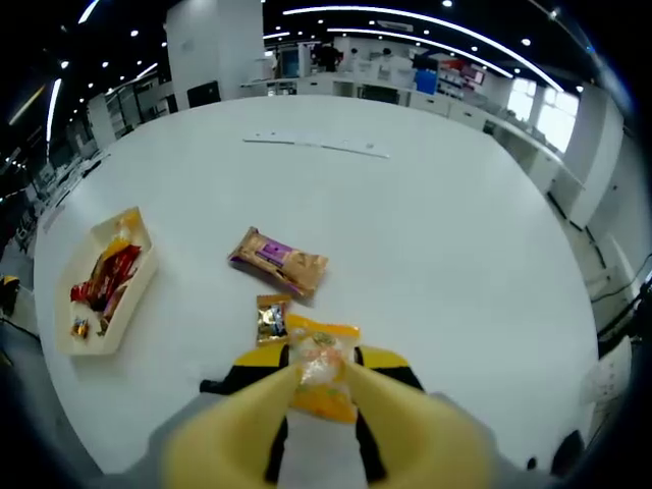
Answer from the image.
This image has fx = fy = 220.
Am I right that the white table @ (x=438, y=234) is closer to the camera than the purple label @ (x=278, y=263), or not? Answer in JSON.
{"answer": false}
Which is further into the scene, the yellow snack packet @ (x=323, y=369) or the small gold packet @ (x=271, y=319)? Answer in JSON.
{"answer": "small gold packet"}
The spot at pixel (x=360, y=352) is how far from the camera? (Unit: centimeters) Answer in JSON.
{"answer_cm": 9.9}
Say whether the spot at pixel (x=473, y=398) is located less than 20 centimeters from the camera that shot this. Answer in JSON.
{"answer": true}
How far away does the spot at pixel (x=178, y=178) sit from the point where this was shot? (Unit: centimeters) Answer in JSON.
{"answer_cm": 29.8}
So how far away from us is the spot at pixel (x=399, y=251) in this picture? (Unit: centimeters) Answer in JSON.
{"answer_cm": 19.2}
